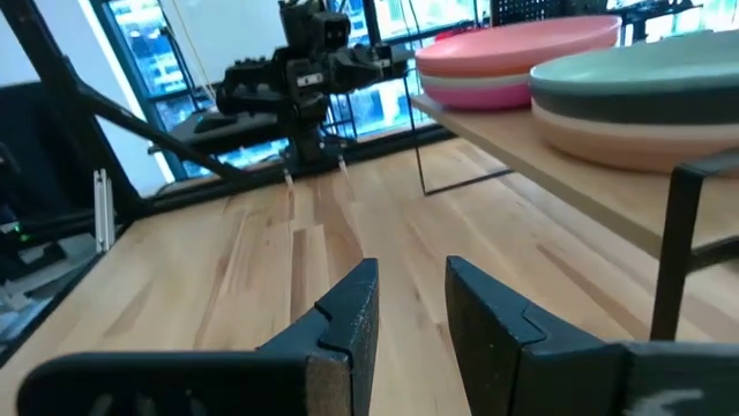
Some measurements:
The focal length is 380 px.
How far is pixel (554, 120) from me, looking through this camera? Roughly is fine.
22 cm.
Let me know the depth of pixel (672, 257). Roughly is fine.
15 cm.
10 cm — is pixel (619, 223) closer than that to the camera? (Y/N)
N.
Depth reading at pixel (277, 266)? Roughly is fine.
47 cm.
